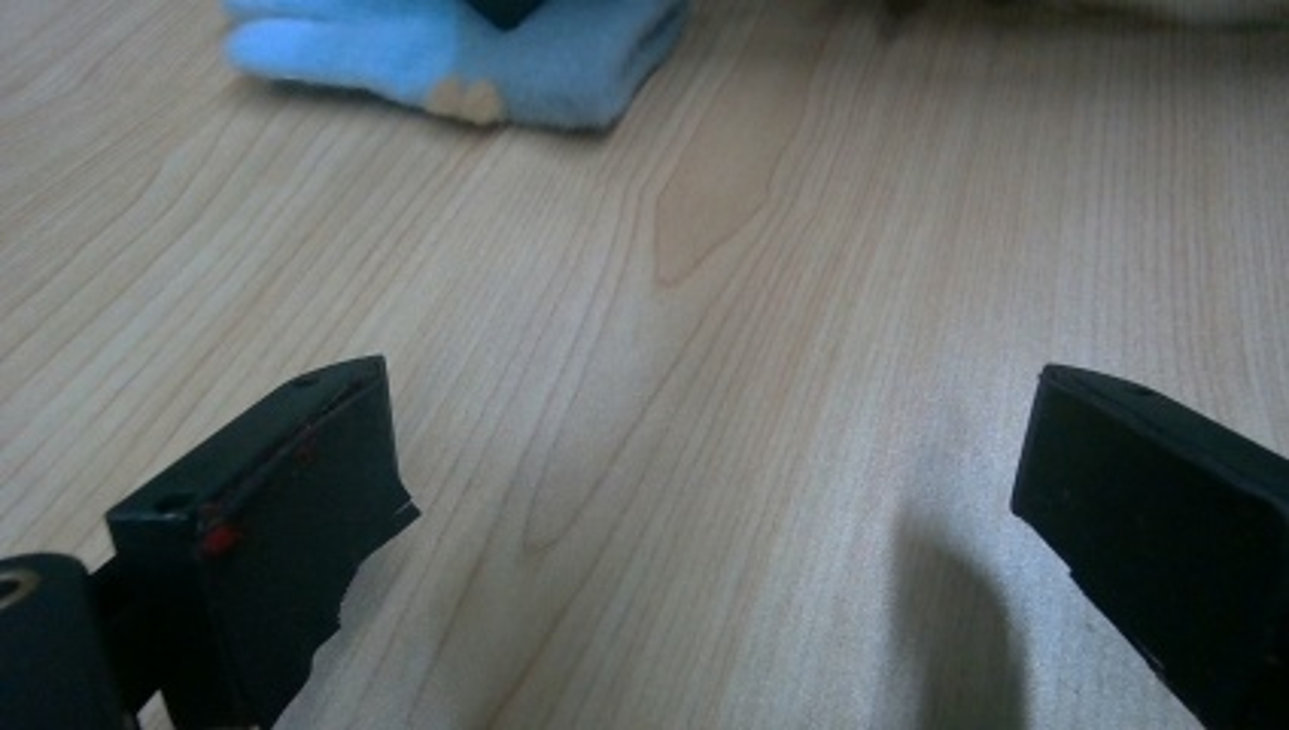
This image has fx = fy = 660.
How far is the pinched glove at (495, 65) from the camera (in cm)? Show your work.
Real size ≈ 11.1 cm
Opposite edges: (235, 65), (658, 65)
Size in the image = 658 - 235 = 423 px
Distance = focal length × real size / size in the image = 660 × 11.1 / 423 = 17.3 cm
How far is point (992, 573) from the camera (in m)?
0.103
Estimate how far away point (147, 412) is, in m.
0.125
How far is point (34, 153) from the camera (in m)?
0.167
